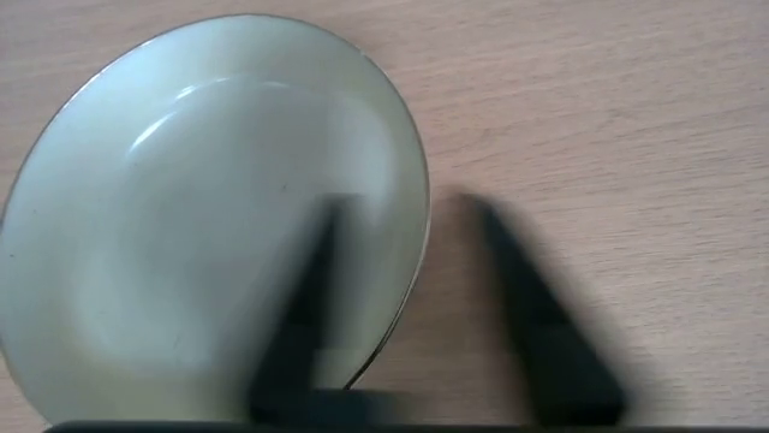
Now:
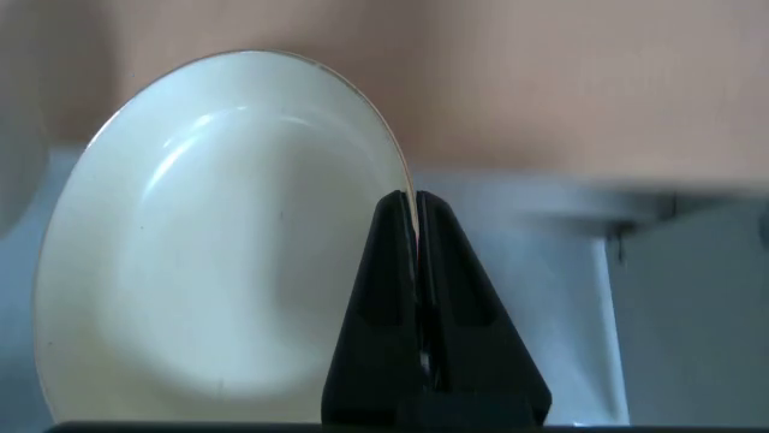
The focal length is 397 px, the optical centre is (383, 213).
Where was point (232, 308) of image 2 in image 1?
out of view
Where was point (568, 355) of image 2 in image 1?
out of view
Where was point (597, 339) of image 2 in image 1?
out of view
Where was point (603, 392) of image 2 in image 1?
out of view
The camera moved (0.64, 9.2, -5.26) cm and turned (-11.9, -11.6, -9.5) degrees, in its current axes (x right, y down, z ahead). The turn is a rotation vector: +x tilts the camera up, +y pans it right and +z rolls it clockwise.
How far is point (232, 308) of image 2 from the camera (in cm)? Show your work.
Match in image 1: out of view, so can't triangulate
Depth ≈ 15.2 cm
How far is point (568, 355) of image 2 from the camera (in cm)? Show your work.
Match in image 1: out of view, so can't triangulate
Depth ≈ 76.2 cm
